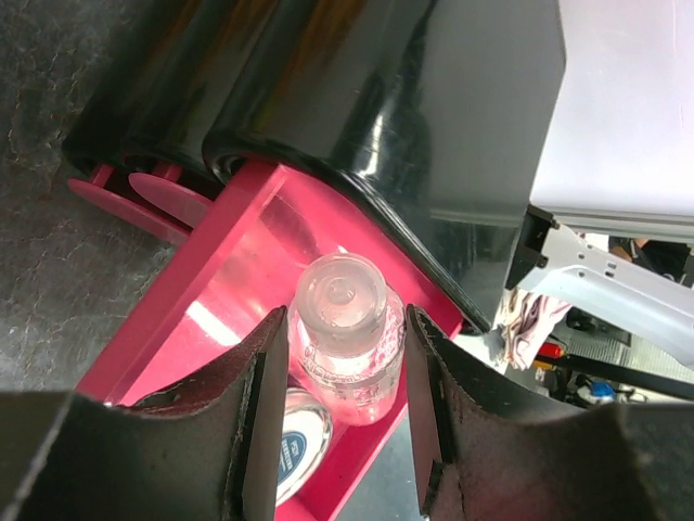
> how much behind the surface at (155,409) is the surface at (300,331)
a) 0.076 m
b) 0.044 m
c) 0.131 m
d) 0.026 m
a)
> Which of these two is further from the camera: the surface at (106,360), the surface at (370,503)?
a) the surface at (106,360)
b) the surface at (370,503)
b)
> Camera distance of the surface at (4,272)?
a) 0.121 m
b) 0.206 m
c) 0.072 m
b)
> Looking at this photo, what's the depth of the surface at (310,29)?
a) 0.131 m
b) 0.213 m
a)
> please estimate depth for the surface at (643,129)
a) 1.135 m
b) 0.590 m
b)
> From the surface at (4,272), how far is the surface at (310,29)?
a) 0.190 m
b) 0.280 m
a)
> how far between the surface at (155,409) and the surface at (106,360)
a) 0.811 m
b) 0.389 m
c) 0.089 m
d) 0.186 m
c)
